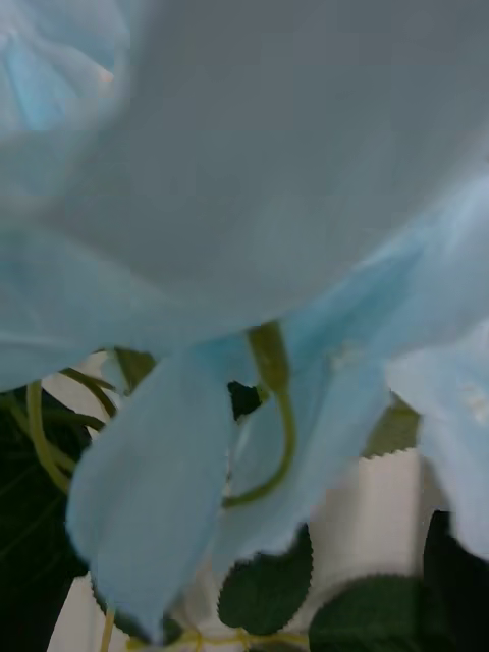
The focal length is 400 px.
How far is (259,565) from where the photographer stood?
0.148 m

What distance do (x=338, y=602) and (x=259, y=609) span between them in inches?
1.19

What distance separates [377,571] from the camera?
0.150 meters

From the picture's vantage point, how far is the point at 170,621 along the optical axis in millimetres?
156

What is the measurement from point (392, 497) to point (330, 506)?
0.075 feet

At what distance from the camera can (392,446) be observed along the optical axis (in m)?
0.142

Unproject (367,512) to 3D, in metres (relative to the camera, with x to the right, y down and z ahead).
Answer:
(0.047, 0.069, 0.148)

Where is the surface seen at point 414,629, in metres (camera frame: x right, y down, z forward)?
(0.064, 0.110, 0.145)

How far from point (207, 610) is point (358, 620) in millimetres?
58

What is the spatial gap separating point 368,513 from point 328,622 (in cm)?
4.5

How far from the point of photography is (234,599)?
151 mm

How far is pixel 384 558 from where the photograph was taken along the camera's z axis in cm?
15.0

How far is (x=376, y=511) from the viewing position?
14.7 centimetres

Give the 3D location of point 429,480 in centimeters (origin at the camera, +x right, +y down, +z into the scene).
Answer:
(6.9, 5.5, 14.4)

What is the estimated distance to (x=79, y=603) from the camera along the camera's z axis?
0.540 ft

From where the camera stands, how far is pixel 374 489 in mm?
146
